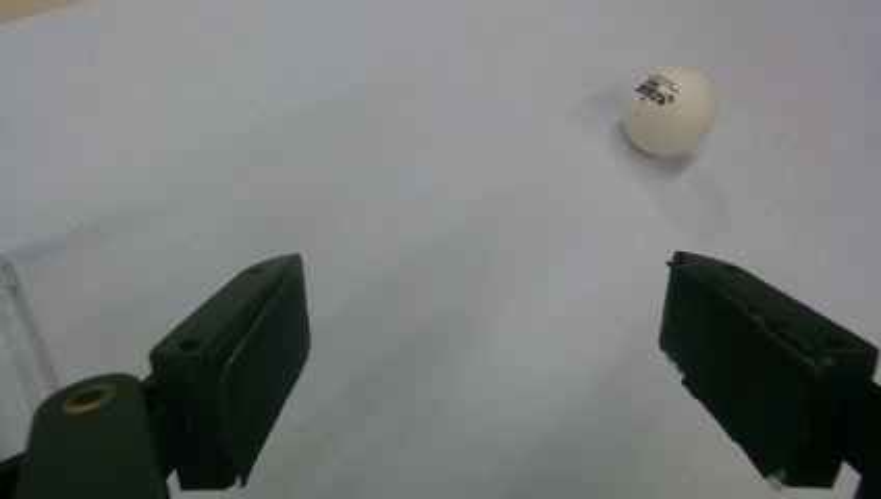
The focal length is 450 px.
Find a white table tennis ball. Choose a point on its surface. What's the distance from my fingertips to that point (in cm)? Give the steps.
Where the fingertips would meet: at (479, 279), depth ≈ 11.4 cm
White table tennis ball: at (672, 113), depth ≈ 19.3 cm
Forward = object depth - fingertip depth = 19.3 - 11.4 = 7.9 cm
Right of the fingertips ≈ 9.0 cm
Down from the fingertips ≈ -6.6 cm
Straight-line distance = sqrt(forward^2 + right^2 + down^2) = sqrt(7.9^2 + 9.0^2 + (-6.6)^2) = 13.7 cm
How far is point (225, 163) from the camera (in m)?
0.189
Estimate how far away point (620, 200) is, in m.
0.208
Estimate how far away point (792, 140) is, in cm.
24.1
